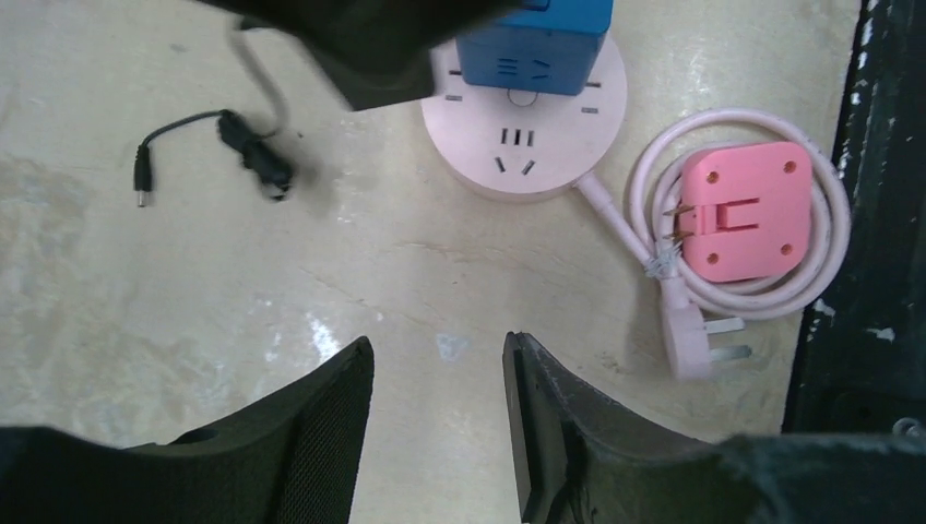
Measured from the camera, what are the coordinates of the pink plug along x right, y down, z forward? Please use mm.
(132, -23, 224)

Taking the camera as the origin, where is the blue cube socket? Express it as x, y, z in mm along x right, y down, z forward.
(25, -87, 192)

